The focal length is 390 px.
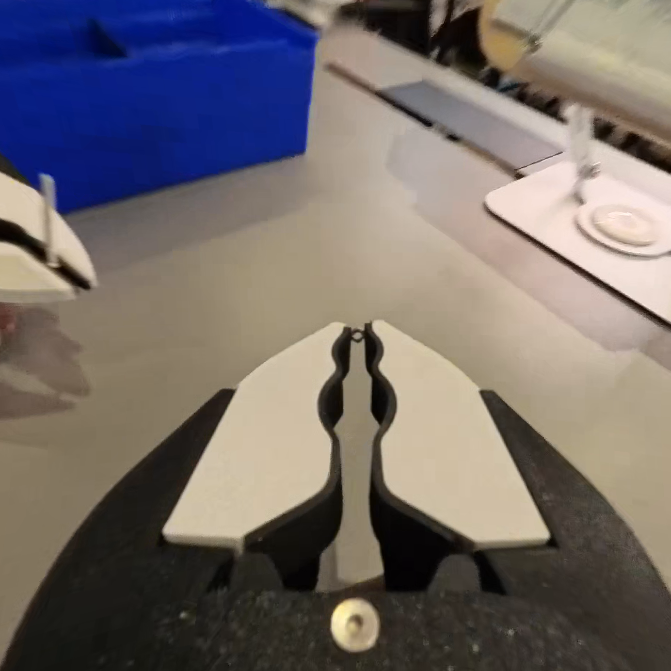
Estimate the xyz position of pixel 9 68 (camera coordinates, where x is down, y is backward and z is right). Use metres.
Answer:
(-0.258, -0.421, -0.315)

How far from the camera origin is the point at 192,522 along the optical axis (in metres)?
0.07

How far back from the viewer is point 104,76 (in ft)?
0.97

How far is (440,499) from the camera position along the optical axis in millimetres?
67

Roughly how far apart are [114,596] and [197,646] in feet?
0.06

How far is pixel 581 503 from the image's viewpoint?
64 millimetres

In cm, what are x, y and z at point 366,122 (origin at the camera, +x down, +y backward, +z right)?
(-26.2, -50.1, 4.3)

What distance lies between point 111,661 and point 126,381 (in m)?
0.22

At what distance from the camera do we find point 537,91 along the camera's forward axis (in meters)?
2.56

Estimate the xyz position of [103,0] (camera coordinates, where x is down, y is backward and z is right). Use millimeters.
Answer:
(-333, -429, -229)

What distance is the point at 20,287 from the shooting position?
0.510 ft

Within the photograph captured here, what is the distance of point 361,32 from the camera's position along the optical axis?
753 millimetres

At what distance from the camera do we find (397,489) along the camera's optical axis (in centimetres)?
6.9

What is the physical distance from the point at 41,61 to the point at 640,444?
24.46 inches

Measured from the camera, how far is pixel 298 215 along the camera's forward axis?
363mm

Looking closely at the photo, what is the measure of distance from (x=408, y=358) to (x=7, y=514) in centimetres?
21.2

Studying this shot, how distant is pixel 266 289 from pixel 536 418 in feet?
0.68
